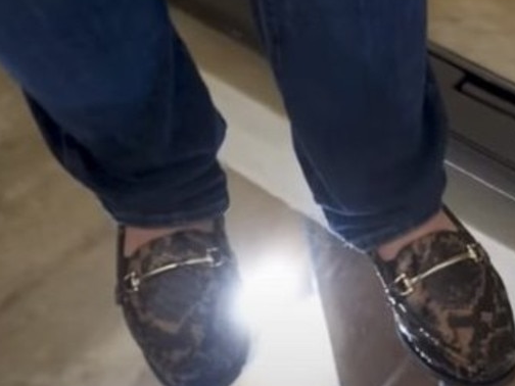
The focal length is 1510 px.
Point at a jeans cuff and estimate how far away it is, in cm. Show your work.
Pixel: (391, 230)
Endpoints: (347, 245), (442, 207)
Size in pixels = √((442 − 347)² + (245 − 207)²) = 102 px
Actual size ≈ 9.5 cm
Depth = focal length × actual size / size in pixels = 1510 × 9.5 / 102 = 140.6 cm
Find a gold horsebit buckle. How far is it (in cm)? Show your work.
Pixel: (169, 267)
Endpoints: (125, 282), (224, 253)
Size in pixels = √((224 − 125)² + (282 − 253)²) = 103 px
Actual size ≈ 10.2 cm
Depth = focal length × actual size / size in pixels = 1510 × 10.2 / 103 = 149.5 cm
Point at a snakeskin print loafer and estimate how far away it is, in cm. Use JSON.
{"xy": [453, 310], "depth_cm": 144.3}
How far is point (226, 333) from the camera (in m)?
1.517
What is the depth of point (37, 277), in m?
2.201
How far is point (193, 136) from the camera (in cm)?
144.5
